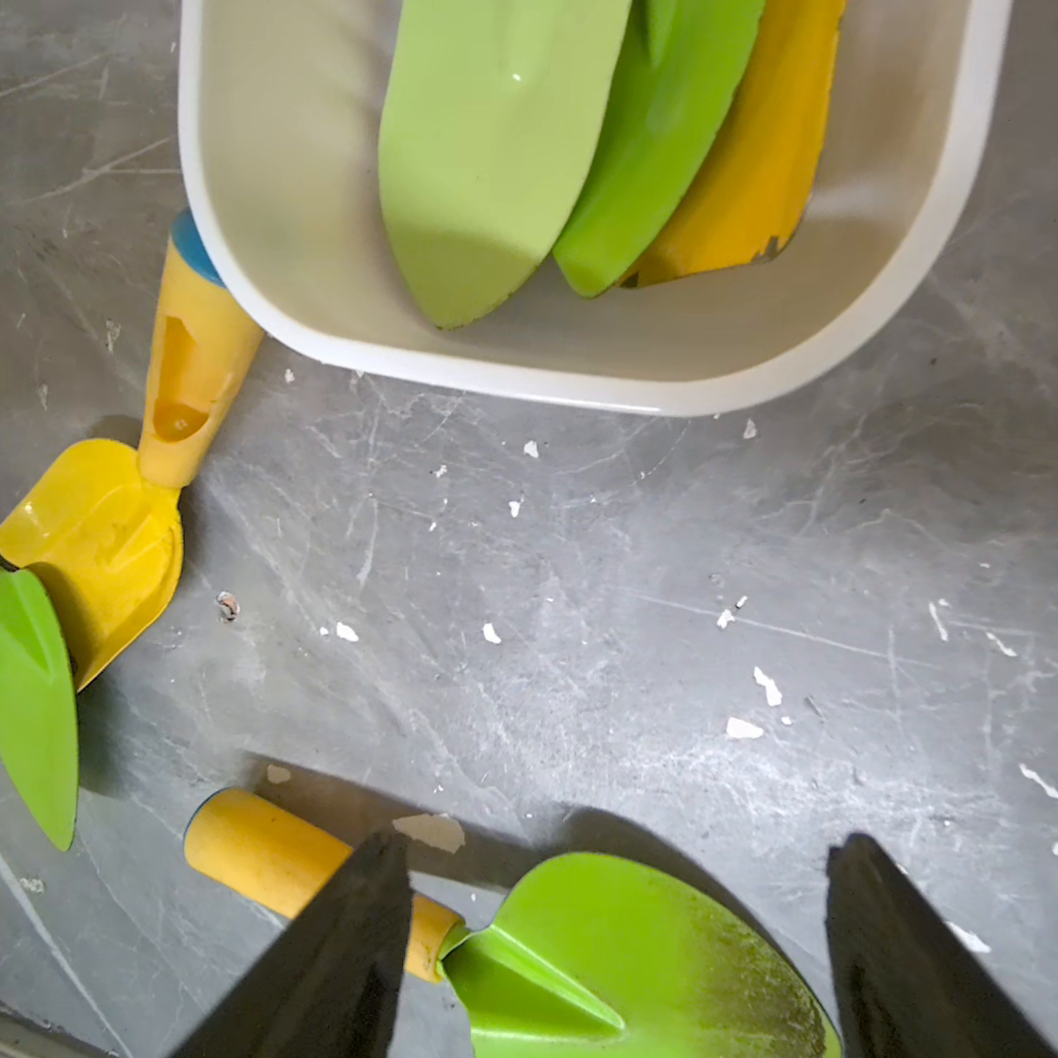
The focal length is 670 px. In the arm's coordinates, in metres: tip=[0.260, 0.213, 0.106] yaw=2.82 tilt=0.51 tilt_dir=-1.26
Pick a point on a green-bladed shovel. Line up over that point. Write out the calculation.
Green-bladed shovel: at (623, 962)
Spot straight below the gripper: (710, 655)
Gap right in the image ≈ -0.019 m
Gap up in the image ≈ -0.078 m
Image right, in the arm's axes = (cos(yaw), sin(yaw)) = (cos(2.82), sin(2.82)) = (-0.949, 0.316)
Image up, in the arm's axes = (-sin(yaw), cos(yaw)) = (-0.316, -0.949)
Move = gap right * image right + gap up * image up = -0.019 * (-0.949, 0.316) + (-0.078) * (-0.316, -0.949) = (0.043, 0.068) m
Goal = tip + move = (0.260, 0.213) + (0.043, 0.068) = (0.303, 0.281) m
Distance to move = sqrt(0.043^2 + 0.068^2) = 0.080 m
Already lined up (within 0.02 m)? 0.080 >= 0.02, so no
